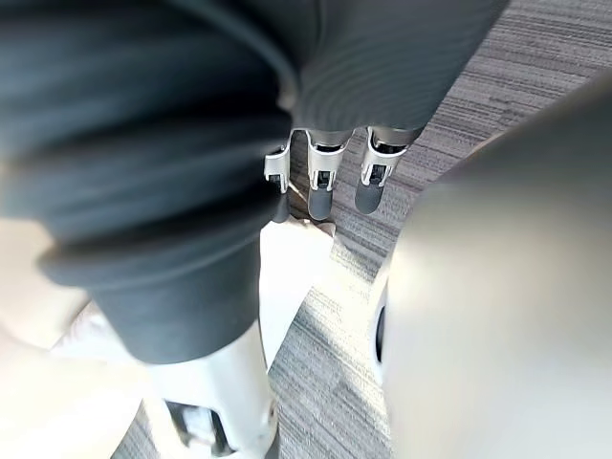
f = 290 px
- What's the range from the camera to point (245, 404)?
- Looks like 7.5 cm.
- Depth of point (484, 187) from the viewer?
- Estimated at 11.9 cm.
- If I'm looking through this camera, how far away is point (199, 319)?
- Point (199, 319) sits about 6.1 cm away.
